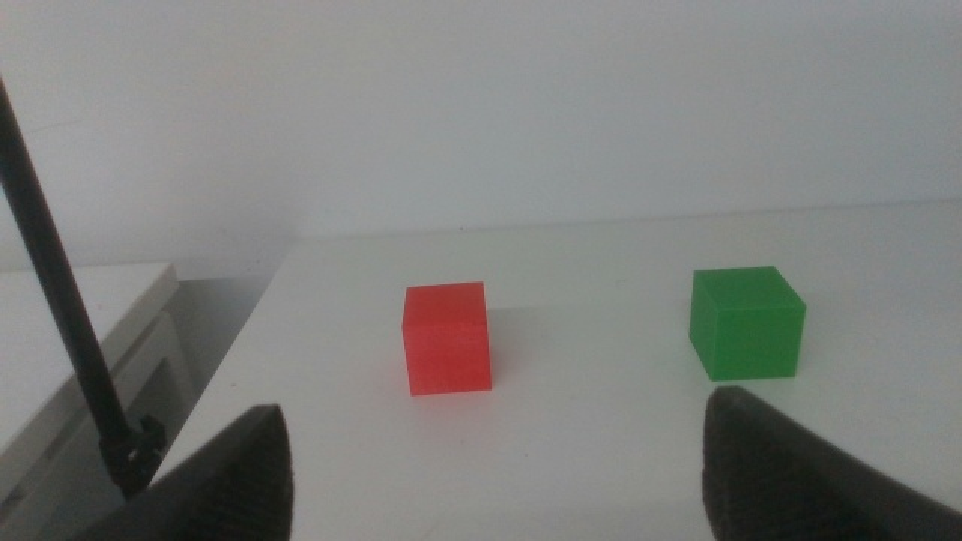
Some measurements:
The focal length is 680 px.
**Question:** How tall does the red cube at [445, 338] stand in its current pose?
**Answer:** It's 48 millimeters tall.

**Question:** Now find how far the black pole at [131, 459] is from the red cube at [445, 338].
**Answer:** roughly 232 millimeters

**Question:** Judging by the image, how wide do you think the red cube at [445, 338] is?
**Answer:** Probably around 47 millimeters.

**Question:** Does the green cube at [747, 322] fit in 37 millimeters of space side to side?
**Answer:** Nope

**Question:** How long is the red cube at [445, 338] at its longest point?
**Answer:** Roughly 68 millimeters at its longest.

